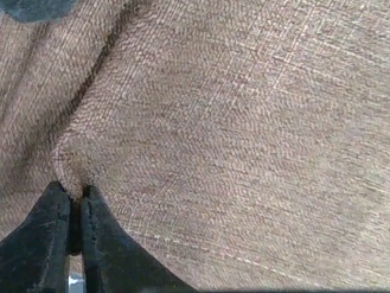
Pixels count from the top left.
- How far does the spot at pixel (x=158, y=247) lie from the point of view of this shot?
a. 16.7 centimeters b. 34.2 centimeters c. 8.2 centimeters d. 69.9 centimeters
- a
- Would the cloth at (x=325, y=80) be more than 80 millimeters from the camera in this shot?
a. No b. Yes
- b
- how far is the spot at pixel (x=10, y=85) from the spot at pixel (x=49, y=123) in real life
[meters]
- 0.015 meters.
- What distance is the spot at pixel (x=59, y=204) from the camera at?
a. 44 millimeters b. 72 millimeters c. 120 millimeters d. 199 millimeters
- c
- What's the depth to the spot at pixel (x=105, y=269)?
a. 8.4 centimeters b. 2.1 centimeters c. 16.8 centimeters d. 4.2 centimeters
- a
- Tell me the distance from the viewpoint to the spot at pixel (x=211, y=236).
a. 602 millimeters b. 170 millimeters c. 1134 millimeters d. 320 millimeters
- b
